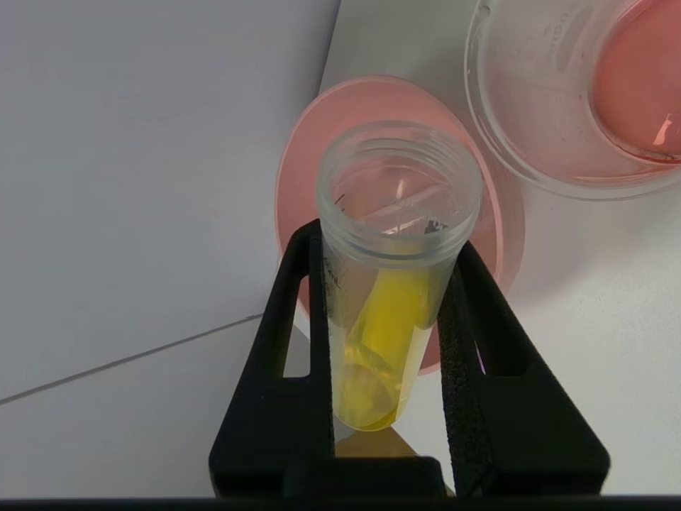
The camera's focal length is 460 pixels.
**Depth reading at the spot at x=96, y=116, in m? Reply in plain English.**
In this image, the depth of the spot at x=96, y=116 is roughly 0.247 m.

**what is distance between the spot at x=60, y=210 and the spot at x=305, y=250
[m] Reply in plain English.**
The distance of the spot at x=60, y=210 from the spot at x=305, y=250 is about 0.210 m.

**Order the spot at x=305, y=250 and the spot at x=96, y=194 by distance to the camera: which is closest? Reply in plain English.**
Between the spot at x=96, y=194 and the spot at x=305, y=250, the nearer to the camera turns out to be the spot at x=305, y=250.

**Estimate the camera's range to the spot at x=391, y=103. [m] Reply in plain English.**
Along the camera's viewing axis, the spot at x=391, y=103 is 0.232 m out.

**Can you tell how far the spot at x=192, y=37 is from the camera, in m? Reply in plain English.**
The depth of the spot at x=192, y=37 is 0.258 m.

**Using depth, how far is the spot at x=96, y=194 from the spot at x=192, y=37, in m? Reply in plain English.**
The spot at x=192, y=37 lies at a distance from the spot at x=96, y=194 of about 0.107 m.

